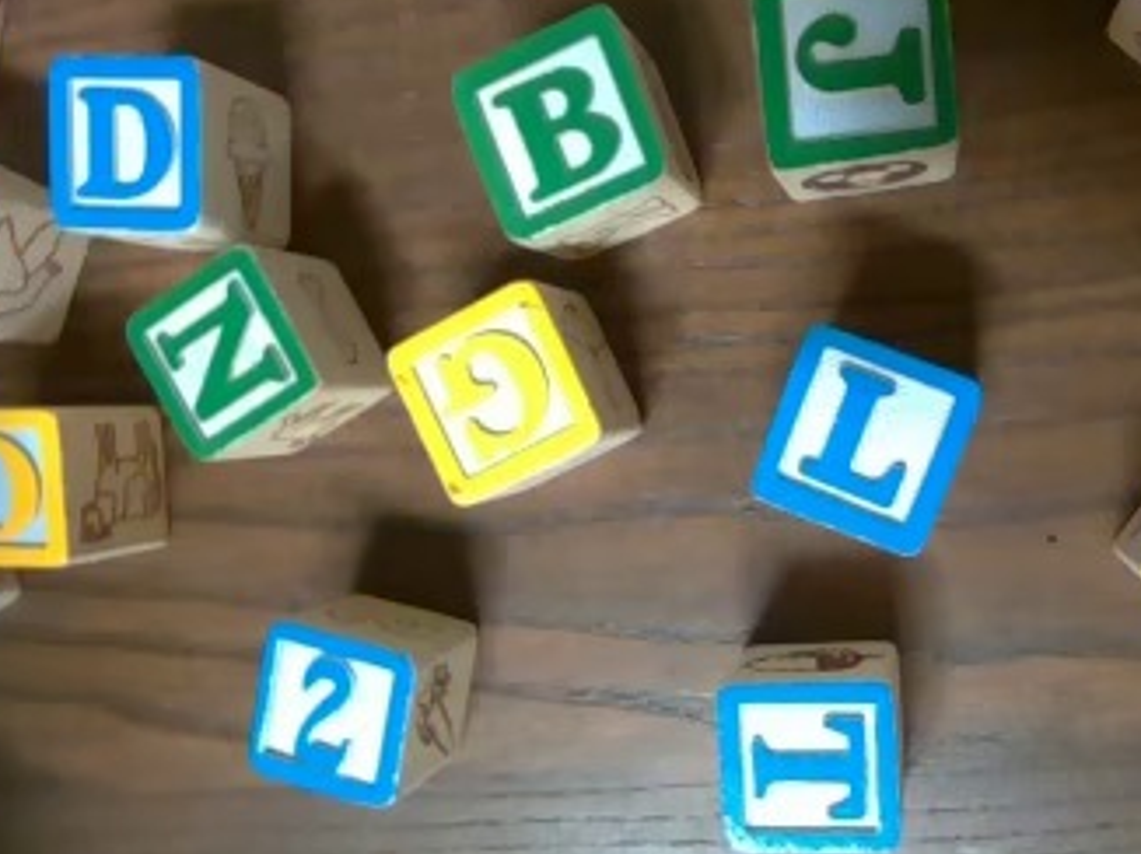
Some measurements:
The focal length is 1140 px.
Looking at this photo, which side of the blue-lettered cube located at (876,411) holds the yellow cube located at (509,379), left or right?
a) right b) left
b) left
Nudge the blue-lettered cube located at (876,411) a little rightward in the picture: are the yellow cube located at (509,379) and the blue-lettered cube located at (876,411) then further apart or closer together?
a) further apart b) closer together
a) further apart
